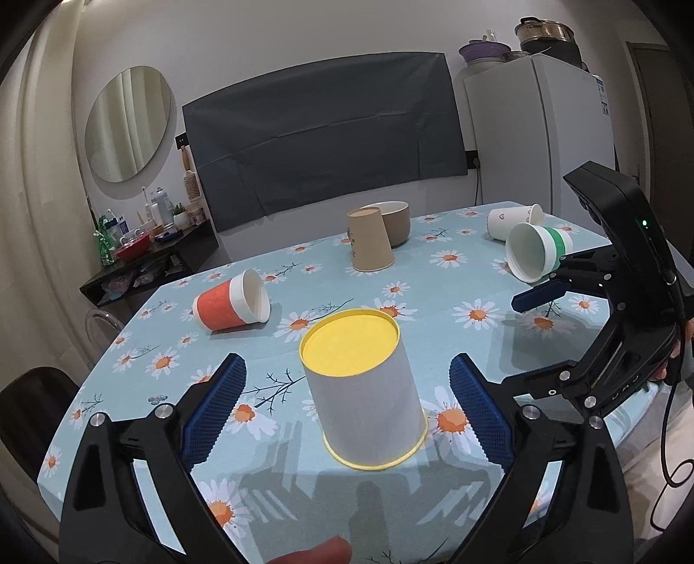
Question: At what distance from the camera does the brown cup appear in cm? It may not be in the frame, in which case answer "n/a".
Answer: 39.2

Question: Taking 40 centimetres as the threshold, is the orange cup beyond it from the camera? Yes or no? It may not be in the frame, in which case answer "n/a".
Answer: No.

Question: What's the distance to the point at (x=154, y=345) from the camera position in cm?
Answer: 33.2

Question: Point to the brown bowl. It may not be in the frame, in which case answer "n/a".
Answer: (x=395, y=221)

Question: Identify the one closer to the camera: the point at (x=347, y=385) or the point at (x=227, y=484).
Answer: point at (x=347, y=385)

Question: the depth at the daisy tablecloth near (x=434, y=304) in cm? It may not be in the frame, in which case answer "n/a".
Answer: 29.7

